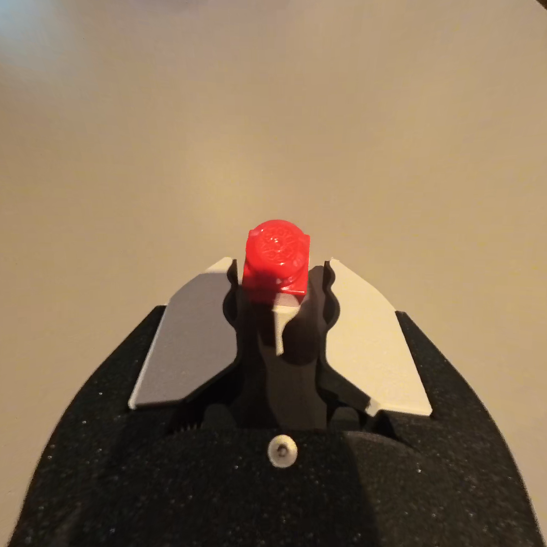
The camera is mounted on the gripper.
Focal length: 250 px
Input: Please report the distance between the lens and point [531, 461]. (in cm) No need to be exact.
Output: The depth is 13 cm.
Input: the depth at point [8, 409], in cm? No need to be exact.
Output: About 14 cm from the camera.
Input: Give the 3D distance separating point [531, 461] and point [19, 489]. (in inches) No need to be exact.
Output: Close to 11 in.
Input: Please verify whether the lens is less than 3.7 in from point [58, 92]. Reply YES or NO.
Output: NO
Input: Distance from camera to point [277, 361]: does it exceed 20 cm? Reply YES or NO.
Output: NO
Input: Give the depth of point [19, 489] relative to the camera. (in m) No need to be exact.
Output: 0.13 m or so.
